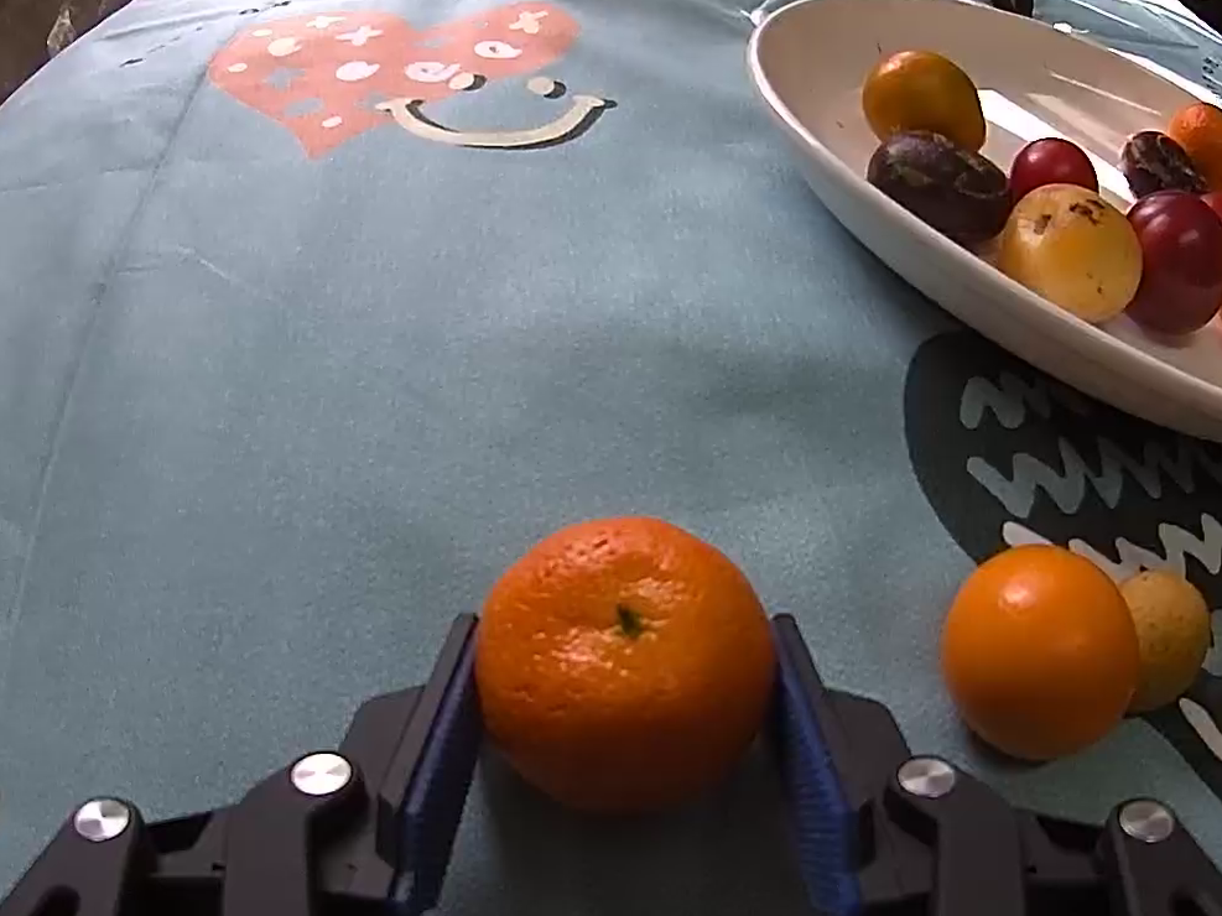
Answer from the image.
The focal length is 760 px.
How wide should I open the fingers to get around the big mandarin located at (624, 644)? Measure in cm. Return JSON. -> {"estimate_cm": 4.1}
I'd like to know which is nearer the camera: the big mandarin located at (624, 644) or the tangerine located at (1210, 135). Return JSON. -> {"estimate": "big mandarin"}
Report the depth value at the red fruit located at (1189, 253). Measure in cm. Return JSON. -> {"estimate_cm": 16.0}
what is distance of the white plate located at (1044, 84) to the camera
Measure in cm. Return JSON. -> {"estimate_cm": 28.4}
